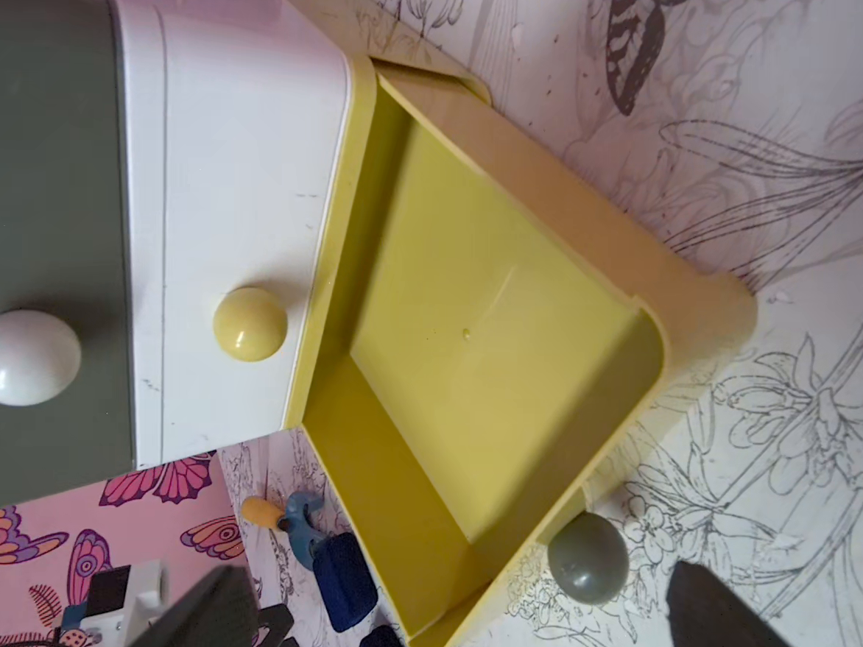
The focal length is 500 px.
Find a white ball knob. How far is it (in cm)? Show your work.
Position in the image: (25, 348)
Edge pixels: (22, 310), (22, 405)
Apparent span = 405 - 310 = 95 px
True span ≈ 2.8 cm
Distance from the camera = focal length · true span / apparent span = 500 · 2.8 / 95 = 14.7 cm
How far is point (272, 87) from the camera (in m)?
0.16
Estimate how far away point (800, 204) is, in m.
0.14
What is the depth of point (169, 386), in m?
0.20
